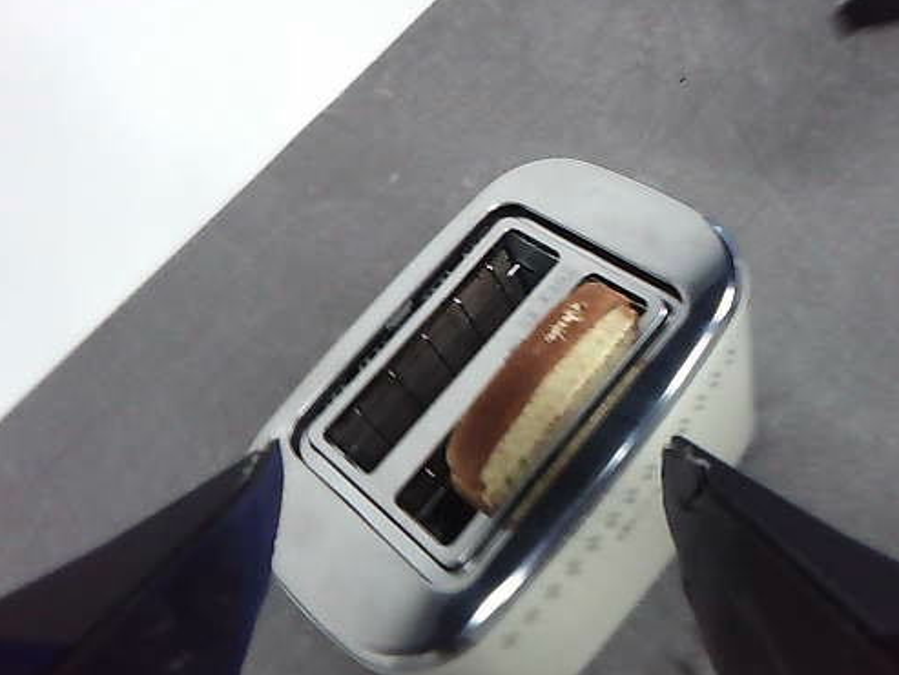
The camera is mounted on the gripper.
Measured left/right from the fingertips, the toaster at [467, 604] sits 3 millimetres to the left.
The approach-axis offset between the TCP and the toaster at [467, 604] is 150 millimetres.
Relative to where the jaws point in the wrist view, the toaster at [467, 604] is 156 millimetres down.
